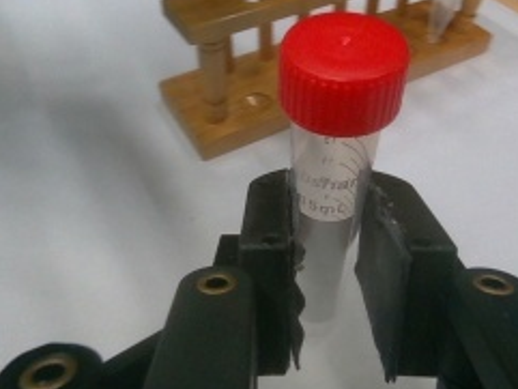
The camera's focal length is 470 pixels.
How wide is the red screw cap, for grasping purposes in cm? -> approximately 1.6 centimetres
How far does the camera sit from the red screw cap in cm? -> approximately 5.8 centimetres
